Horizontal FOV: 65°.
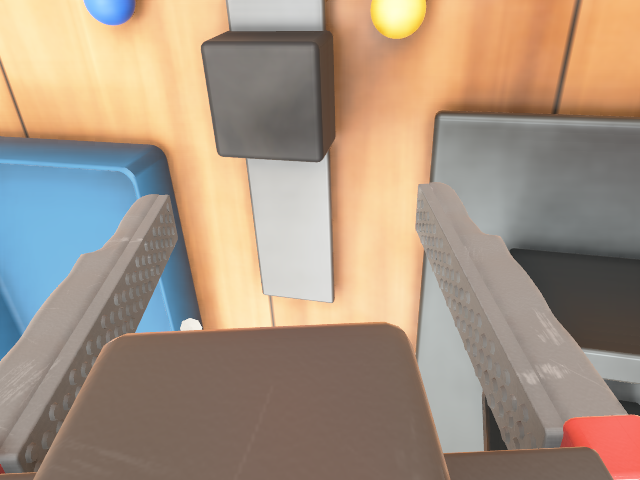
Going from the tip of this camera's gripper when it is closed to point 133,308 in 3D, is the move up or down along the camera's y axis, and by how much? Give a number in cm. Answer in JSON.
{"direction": "down", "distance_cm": 2.7}

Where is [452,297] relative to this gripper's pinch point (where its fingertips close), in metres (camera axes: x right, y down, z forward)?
(0.042, 0.024, -0.040)

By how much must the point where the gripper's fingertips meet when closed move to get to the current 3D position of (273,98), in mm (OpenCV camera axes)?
(-11, -49, 37)

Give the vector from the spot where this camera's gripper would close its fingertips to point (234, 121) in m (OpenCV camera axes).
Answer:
(-0.029, -0.041, 0.047)

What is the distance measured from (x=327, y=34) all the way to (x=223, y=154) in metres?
0.07

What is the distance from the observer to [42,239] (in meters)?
0.33

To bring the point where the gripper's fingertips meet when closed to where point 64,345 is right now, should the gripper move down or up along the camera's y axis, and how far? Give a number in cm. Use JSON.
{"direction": "down", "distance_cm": 3.0}

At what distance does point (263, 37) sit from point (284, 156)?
0.05 meters

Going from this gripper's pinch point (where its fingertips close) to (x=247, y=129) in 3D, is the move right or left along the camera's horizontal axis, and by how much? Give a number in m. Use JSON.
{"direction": "left", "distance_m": 0.023}

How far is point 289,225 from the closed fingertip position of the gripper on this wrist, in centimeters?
9.9

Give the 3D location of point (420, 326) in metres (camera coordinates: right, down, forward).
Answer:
(0.056, 0.048, 0.278)

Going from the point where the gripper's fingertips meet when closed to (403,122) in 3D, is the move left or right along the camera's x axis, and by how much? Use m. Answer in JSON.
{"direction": "right", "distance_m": 0.047}

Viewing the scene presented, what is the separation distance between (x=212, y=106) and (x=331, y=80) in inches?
2.07

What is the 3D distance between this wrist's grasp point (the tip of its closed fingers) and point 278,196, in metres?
0.09

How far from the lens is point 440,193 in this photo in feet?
0.51

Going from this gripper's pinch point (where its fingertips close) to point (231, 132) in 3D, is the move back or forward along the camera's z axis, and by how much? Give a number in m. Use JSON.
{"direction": "forward", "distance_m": 0.050}

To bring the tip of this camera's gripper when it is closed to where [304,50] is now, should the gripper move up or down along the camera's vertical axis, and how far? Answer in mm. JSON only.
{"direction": "up", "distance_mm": 63}

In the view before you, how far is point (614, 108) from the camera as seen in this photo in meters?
0.21

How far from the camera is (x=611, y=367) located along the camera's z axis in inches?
7.12

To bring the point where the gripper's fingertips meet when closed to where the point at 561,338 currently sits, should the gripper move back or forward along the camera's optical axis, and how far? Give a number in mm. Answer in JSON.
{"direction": "back", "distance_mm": 74}
